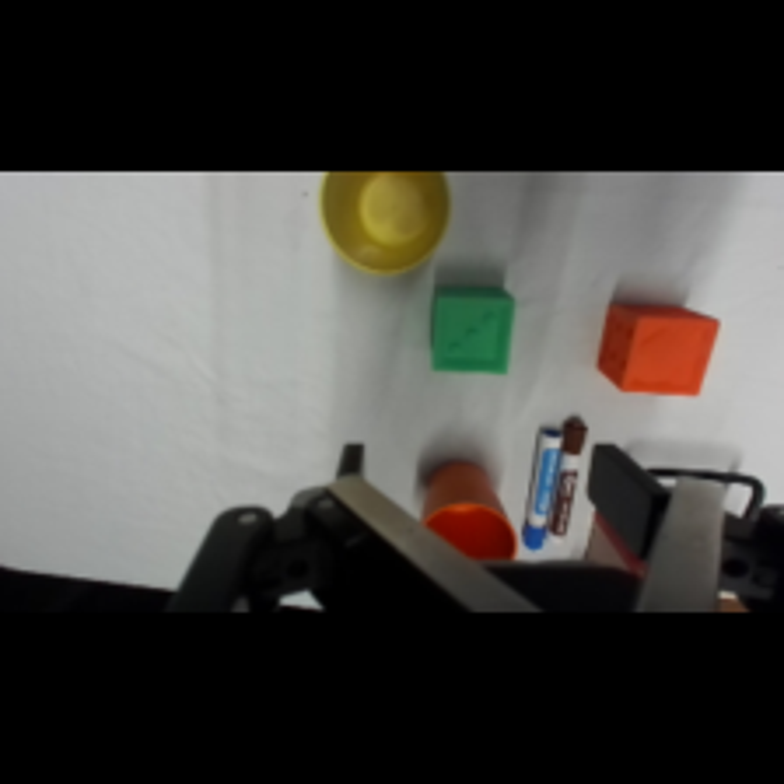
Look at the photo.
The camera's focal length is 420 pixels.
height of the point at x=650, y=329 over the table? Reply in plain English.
Its height is 5.1cm.

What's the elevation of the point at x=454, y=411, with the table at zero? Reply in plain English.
Its height is 0.0cm.

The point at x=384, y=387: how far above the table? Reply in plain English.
It's 0.0cm up.

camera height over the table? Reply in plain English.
It's 35.5cm up.

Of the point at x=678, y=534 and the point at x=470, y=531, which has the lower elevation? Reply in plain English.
It's the point at x=470, y=531.

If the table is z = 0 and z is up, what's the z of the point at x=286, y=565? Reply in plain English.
Its height is 27.7cm.

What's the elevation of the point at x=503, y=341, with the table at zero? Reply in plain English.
It's 5.1cm up.

